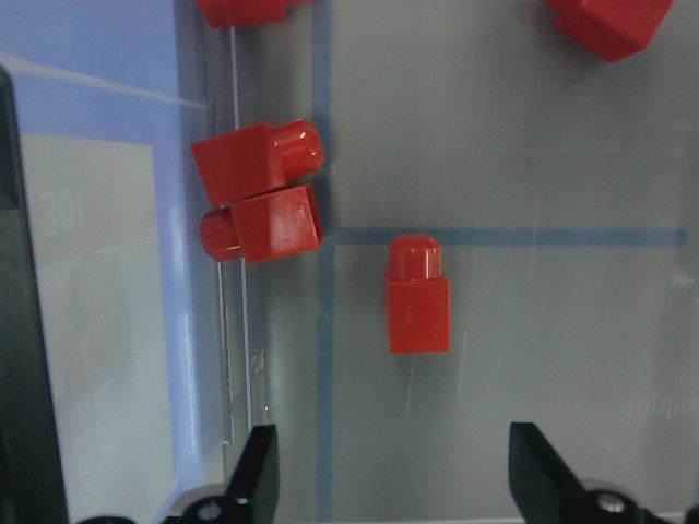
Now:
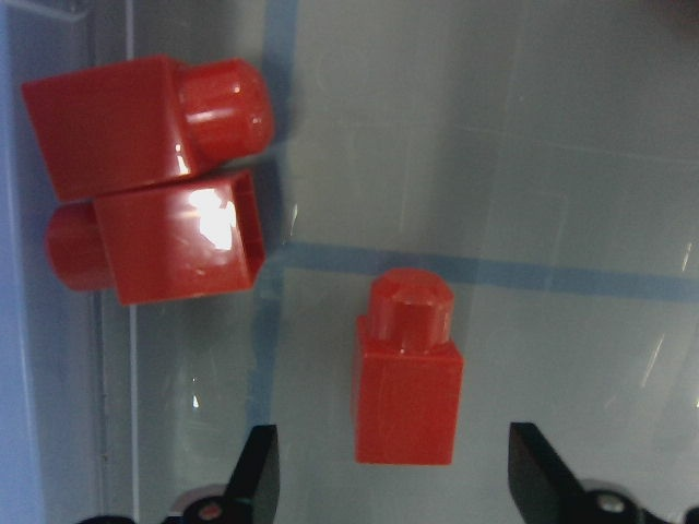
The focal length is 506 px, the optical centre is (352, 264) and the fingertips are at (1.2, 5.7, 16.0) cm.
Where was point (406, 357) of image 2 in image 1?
[414, 283]
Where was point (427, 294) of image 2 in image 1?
[424, 244]
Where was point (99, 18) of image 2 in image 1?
[218, 103]
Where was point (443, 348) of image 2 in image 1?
[437, 276]
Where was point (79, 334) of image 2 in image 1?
[213, 293]
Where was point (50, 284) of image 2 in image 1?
[201, 261]
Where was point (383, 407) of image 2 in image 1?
[403, 315]
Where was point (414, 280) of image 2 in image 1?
[416, 238]
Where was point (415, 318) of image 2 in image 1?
[418, 259]
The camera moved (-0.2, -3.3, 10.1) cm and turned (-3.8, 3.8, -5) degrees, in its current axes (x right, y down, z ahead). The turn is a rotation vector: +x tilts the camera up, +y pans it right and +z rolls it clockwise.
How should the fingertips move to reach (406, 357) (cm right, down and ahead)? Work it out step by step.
In image 1: (414, 283)
Lens distortion: small
Corrected for the turn = (414, 283) rotated by (3.8, -3.8, 5) degrees = (380, 253)
Parallax in y = 253 - 357 = -104 px
Pixels from centre = 253 - 264 = -11 px
Depth = (focal length · move down - pixels from centre · move ahead) / parallax = (506 · (-3.3) - (-11) · 10.1) / (-104) = (-1669.8 - (-111.1)) / (-104) = -1558.7 / (-104) = 15.0 cm
Right of the camera = (x - centre x) · depth / focal length = (406 - 352) · 15.0 / 506 = 1.6 cm
Down from the camera = (y - centre y) · depth / focal length = (357 - 264) · 15.0 / 506 = 2.8 cm
Offset = (right, down, depth) - fingertips = (1.6, 2.8, 15.0) - (1.2, 5.7, 16.0) = (0.4, -2.9, -1.0) cm
Would the fingertips close on that exact spot? no
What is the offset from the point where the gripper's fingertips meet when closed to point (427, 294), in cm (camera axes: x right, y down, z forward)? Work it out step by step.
In image 1: (424, 244)
Lens distortion: small
Corrected for the turn = (424, 244) rotated by (3.8, -3.8, 5) degrees = (393, 215)
Parallax in y = 215 - 294 = -79 px
Pixels from centre = 215 - 264 = -49 px
Depth = (focal length · move down - pixels from centre · move ahead) / parallax = (506 · (-3.3) - (-49) · 10.1) / (-79) = (-1669.8 - (-494.9)) / (-79) = -1174.9 / (-79) = 14.9 cm
Right of the camera = (x - centre x) · depth / focal length = (427 - 352) · 14.9 / 506 = 2.2 cm
Down from the camera = (y - centre y) · depth / focal length = (294 - 264) · 14.9 / 506 = 0.9 cm
Offset = (right, down, depth) - fingertips = (2.2, 0.9, 14.9) - (1.2, 5.7, 16.0) = (1.0, -4.8, -1.1) cm
Would the fingertips close on that exact spot? no
